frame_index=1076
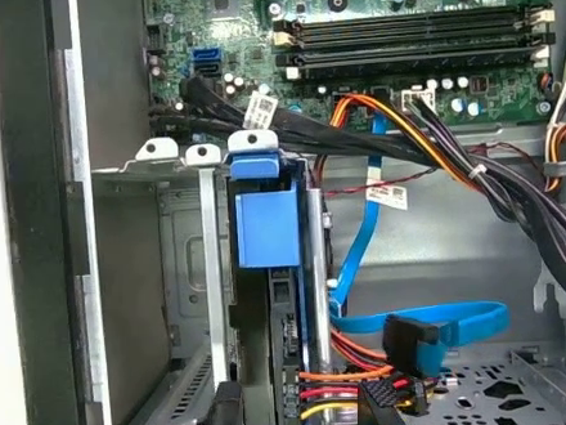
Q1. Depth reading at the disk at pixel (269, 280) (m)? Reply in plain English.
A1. That's 0.184 metres.

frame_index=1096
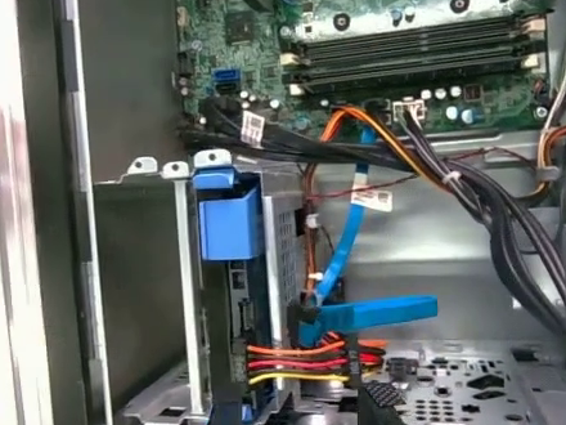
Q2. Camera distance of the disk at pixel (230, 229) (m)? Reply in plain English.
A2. Depth: 0.221 metres.

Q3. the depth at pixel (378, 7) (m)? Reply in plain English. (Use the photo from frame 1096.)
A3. Its depth is about 0.336 metres.

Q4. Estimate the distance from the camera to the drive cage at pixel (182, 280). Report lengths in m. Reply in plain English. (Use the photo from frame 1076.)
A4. It's about 0.335 metres away.

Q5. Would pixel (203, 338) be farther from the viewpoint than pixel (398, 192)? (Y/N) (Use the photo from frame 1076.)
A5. Y.

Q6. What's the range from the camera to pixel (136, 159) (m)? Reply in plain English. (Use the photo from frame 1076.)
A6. Roughly 0.179 metres from the viewpoint.

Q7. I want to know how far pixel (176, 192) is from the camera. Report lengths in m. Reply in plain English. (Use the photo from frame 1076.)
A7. Depth: 0.331 metres.

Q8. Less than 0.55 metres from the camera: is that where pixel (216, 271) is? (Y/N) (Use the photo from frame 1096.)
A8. Y.

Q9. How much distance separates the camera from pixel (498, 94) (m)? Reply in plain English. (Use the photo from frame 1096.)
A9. The depth is 0.321 metres.

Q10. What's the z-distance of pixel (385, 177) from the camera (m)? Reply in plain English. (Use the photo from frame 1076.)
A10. Close to 0.278 metres.

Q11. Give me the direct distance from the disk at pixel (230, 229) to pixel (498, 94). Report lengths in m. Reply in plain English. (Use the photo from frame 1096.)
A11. The distance is about 0.203 metres.

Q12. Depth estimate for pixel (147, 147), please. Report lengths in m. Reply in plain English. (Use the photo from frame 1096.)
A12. 0.302 metres, roughly.

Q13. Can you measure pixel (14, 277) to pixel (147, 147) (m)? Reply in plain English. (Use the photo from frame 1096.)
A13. roughly 0.232 metres

